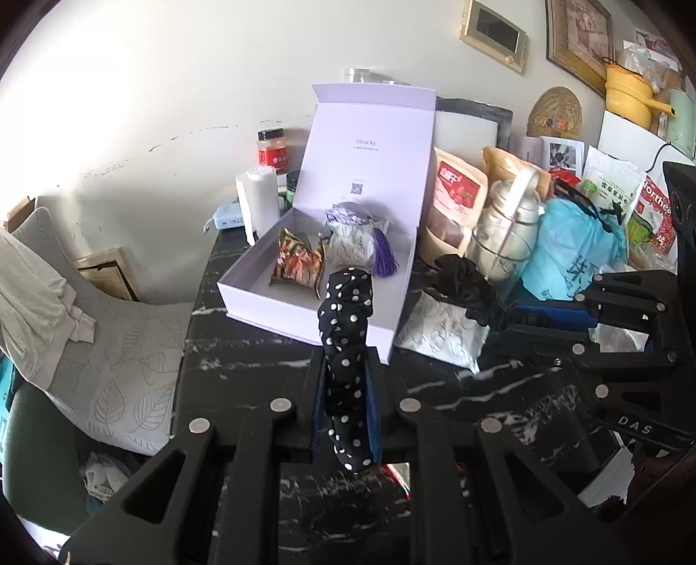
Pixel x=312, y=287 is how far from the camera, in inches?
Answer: 14.1
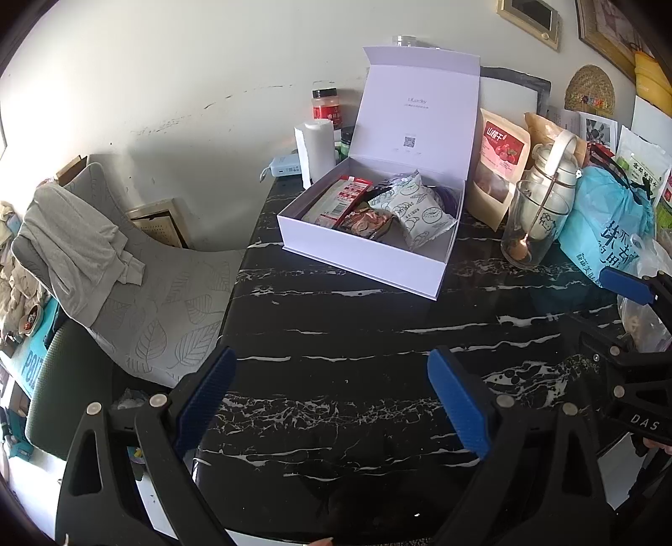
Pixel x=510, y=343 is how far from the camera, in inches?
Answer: 9.4
